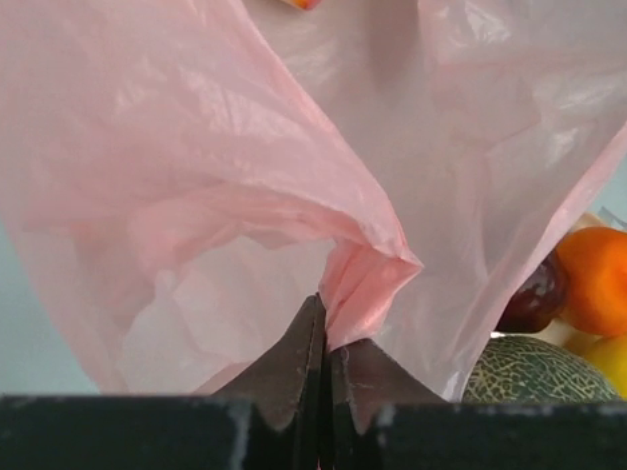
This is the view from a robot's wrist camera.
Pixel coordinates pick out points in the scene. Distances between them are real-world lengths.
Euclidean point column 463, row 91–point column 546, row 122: 62 mm
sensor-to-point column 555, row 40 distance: 295 mm
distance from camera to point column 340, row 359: 99 mm
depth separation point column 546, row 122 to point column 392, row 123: 78 mm
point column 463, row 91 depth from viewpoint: 331 mm
